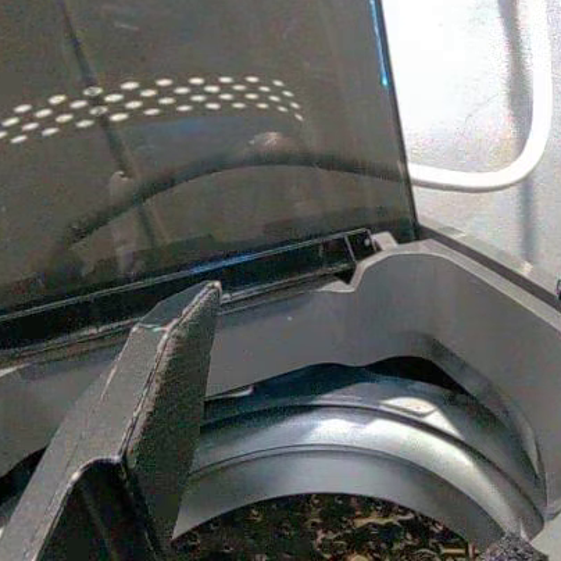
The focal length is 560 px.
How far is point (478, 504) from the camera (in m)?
0.419
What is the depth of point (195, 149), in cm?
42.1
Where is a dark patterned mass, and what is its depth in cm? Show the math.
Position in the image: (272, 539)
Endpoints: (196, 527), (446, 527)
Size in pixels = 446 - 196 = 250 px
Physical size ~ 22.3 cm
Distance = focal length * physical size / size in pixels = 560 * 22.3 / 250 = 50.0 cm
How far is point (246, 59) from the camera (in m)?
0.414
